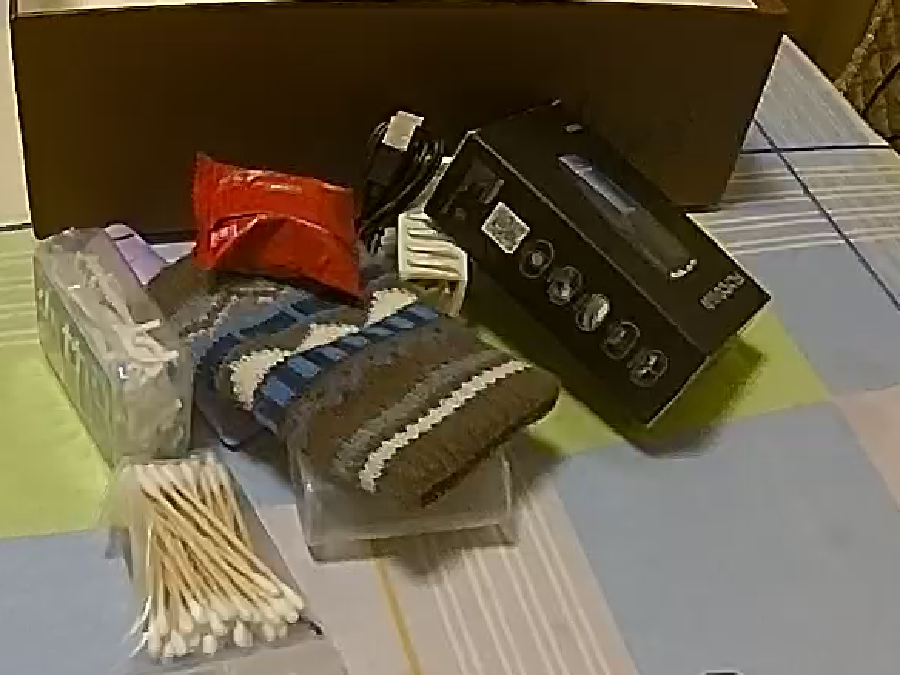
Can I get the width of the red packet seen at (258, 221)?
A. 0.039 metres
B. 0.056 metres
A
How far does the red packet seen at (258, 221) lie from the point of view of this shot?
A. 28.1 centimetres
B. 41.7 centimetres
B
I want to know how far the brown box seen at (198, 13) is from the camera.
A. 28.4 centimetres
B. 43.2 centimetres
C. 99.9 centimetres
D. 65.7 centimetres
B
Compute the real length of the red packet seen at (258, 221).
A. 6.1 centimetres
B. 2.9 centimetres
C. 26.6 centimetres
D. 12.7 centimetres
A
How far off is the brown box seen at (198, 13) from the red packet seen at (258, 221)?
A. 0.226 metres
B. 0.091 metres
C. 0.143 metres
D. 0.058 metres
B
